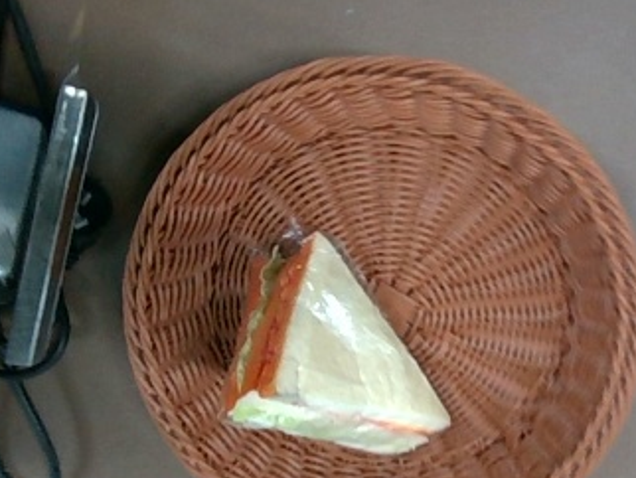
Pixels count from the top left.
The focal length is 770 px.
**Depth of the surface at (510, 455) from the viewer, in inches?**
It's about 17.9 inches away.

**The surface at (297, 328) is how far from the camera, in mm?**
That's 386 millimetres.

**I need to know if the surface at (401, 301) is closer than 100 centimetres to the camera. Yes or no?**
yes

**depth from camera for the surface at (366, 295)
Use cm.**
Approximately 43.4 centimetres.

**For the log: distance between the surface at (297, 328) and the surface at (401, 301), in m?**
approx 0.092 metres

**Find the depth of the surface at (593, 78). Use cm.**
The camera is 43.1 centimetres from the surface at (593, 78).

